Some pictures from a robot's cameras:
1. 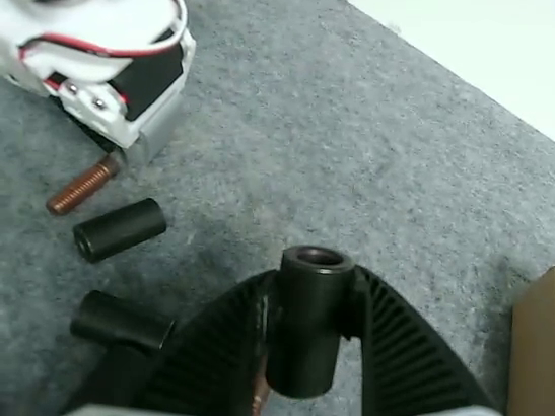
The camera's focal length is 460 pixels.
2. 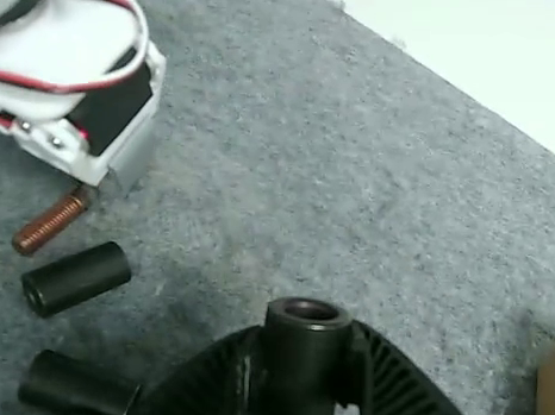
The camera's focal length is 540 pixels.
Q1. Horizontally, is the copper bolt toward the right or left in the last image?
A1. left

